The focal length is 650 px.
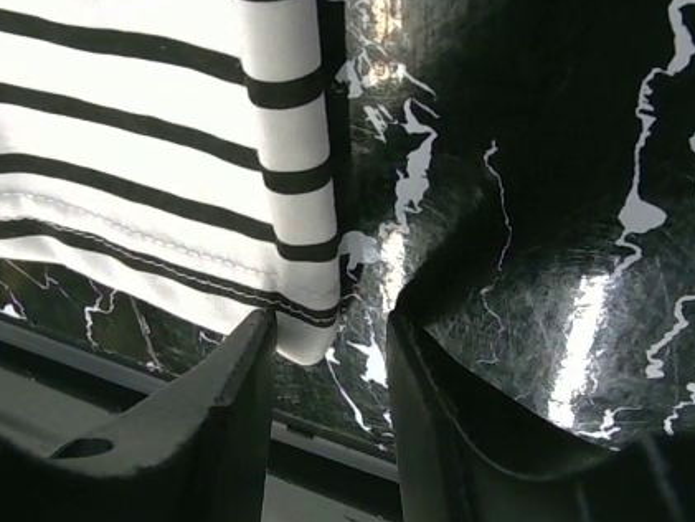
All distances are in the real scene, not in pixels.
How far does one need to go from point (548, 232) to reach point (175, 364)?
0.138 metres

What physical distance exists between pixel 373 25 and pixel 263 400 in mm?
69

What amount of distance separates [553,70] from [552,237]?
0.107 ft

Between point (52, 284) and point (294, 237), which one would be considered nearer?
point (294, 237)

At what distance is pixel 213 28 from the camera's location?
11.2 centimetres

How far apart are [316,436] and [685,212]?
0.137m

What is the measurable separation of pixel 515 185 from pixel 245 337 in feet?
0.188

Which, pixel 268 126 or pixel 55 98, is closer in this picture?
pixel 268 126

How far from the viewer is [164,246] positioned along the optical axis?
0.155 m

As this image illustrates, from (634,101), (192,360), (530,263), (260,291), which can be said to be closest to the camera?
(634,101)

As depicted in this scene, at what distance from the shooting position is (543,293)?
0.128 meters

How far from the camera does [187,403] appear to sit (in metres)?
0.091

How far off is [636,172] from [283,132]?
2.33 inches

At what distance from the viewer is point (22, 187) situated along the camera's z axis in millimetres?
158

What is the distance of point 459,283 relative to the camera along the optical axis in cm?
13.6

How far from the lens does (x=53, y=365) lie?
259 mm

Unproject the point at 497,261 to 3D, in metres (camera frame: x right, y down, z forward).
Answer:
(0.029, 0.000, 0.128)

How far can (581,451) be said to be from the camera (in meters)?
0.071

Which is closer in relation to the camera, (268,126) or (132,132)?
(268,126)

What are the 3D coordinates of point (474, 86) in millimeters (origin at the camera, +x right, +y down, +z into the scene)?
(21, -28, 105)

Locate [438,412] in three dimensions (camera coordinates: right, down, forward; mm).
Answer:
(12, 20, 88)

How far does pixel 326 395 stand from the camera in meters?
0.187

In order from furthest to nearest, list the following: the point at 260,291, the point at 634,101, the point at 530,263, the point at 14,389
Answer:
the point at 14,389 > the point at 260,291 > the point at 530,263 > the point at 634,101
